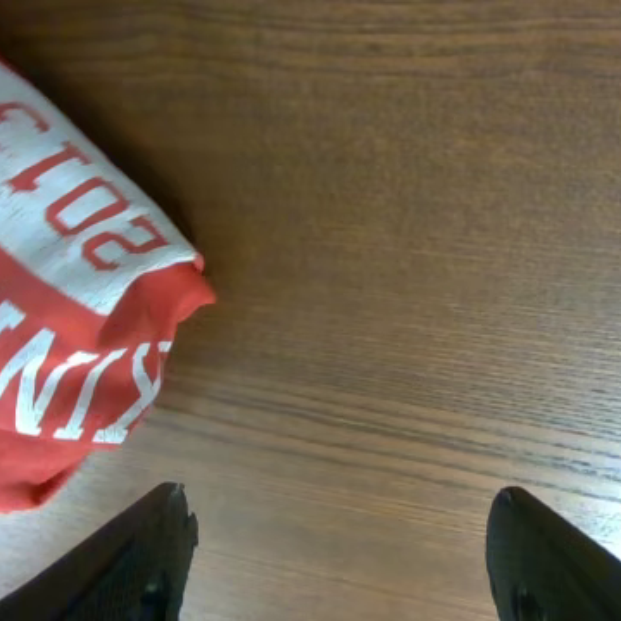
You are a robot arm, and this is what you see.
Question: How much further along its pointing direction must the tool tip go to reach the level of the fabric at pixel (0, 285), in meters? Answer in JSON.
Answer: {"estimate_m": 0.095}

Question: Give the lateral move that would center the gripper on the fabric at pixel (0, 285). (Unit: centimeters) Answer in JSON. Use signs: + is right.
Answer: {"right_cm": -11.1}

